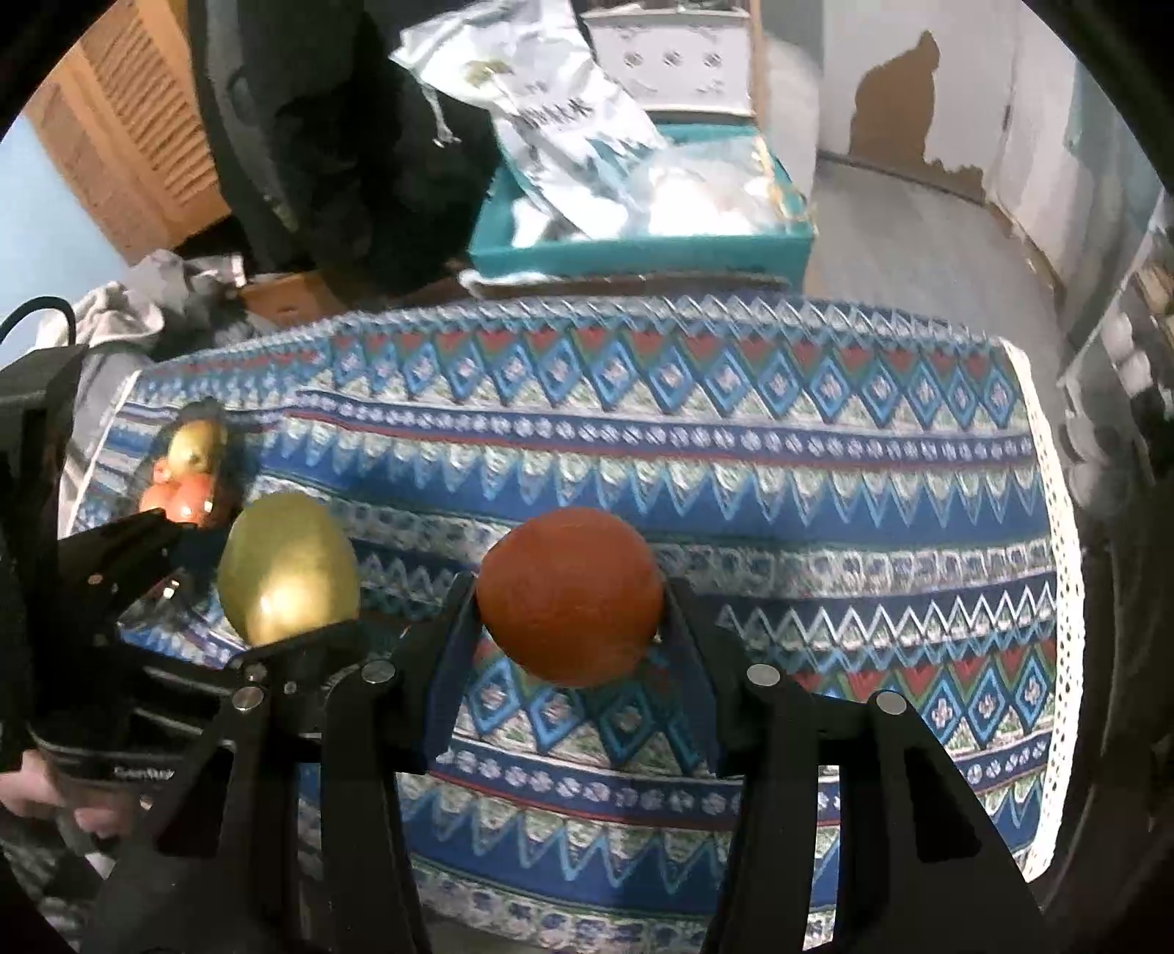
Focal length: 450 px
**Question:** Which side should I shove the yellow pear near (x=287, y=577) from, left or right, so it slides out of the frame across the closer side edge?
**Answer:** Right

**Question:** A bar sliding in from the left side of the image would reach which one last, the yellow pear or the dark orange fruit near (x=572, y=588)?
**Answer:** The dark orange fruit

